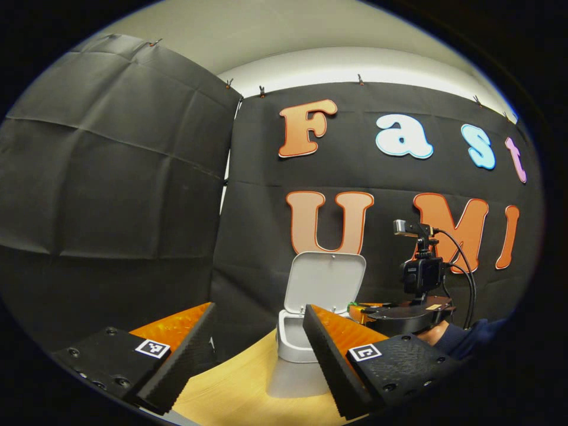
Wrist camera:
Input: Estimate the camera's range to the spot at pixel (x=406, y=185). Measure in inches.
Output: Somewhere near 24.5 inches.
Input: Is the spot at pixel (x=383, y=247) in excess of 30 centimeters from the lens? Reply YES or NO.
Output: YES
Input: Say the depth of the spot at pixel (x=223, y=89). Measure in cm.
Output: Estimated at 87.3 centimeters.
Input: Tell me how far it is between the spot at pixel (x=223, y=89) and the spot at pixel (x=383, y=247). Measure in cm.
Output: Somewhere around 125.0 centimeters.
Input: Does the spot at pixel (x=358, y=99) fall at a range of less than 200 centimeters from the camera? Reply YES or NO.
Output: YES
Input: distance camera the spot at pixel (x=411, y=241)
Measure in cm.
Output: That's 59.3 centimeters.
